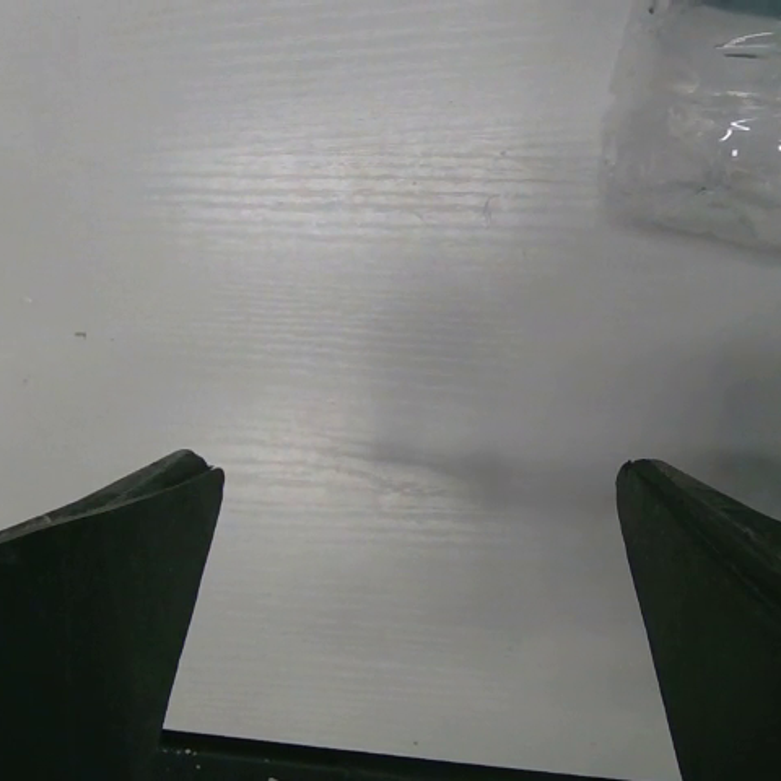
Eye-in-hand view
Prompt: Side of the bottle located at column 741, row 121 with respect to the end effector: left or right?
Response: right

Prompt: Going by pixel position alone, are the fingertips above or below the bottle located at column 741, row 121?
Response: below

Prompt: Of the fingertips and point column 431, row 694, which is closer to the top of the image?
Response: the fingertips

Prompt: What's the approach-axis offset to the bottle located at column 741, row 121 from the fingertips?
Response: 10.4 cm

